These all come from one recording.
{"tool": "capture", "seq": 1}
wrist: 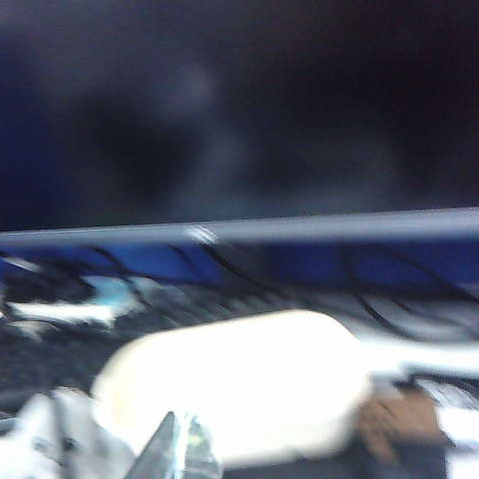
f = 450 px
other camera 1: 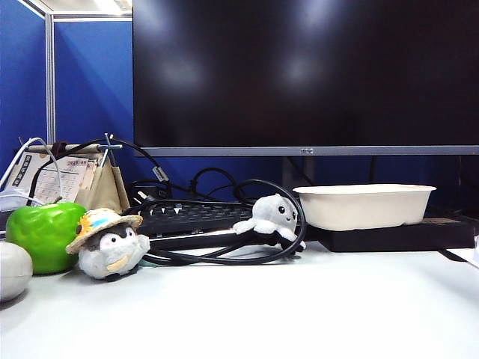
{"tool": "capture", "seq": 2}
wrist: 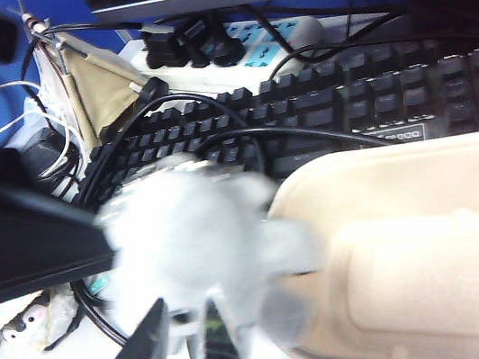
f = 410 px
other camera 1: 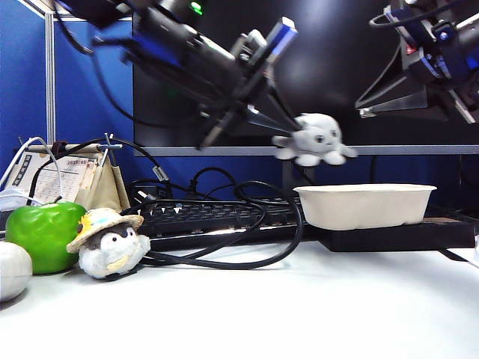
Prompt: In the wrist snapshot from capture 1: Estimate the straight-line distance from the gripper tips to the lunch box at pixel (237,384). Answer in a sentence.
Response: The lunch box at pixel (237,384) is 11.8in away.

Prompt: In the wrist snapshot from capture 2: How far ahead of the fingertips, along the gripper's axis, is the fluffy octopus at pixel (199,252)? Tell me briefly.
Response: 1.8in forward.

